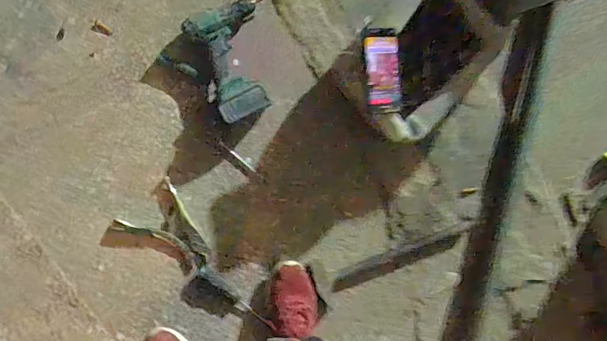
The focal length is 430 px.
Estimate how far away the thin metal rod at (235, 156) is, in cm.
96.8
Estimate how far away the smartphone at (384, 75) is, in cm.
83.6
